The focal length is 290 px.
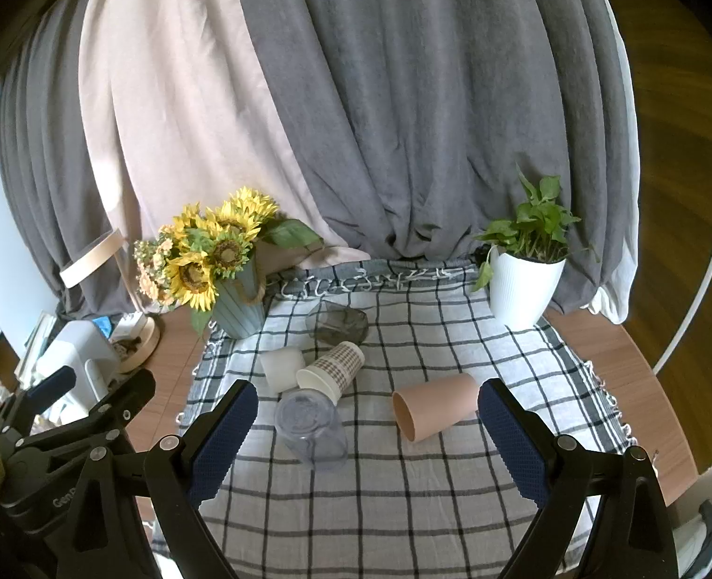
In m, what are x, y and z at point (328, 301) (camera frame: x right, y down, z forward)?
(-0.057, 0.024, 0.613)

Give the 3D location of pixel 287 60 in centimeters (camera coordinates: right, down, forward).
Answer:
(-12.2, -39.7, 37.5)

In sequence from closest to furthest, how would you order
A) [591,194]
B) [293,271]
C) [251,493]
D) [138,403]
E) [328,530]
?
1. [138,403]
2. [328,530]
3. [251,493]
4. [591,194]
5. [293,271]

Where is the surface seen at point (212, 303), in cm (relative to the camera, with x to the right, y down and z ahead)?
(-21.6, 1.9, 39.8)

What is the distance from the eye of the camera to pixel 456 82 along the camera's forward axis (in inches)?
13.98

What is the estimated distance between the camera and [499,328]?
1.594 ft

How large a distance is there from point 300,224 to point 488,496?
21.47 inches

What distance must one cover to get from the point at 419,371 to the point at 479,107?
0.490 meters

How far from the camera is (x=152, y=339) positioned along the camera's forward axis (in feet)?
1.818

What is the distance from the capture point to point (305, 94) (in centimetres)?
40.7

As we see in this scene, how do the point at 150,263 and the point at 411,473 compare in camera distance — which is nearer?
the point at 411,473

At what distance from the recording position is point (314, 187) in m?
0.602

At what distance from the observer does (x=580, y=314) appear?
18.76 inches

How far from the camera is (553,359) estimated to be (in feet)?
1.317

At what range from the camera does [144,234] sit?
2.038ft

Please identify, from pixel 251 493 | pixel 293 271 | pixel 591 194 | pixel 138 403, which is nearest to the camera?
pixel 138 403

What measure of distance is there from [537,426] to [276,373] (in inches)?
15.54

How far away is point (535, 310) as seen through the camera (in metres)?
0.444

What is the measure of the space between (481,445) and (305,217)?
52.4 centimetres

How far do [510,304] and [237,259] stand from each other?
45.5cm

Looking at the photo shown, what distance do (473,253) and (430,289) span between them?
13.4 cm

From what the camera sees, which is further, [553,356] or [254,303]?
[254,303]

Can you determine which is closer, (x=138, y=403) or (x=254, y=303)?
(x=138, y=403)
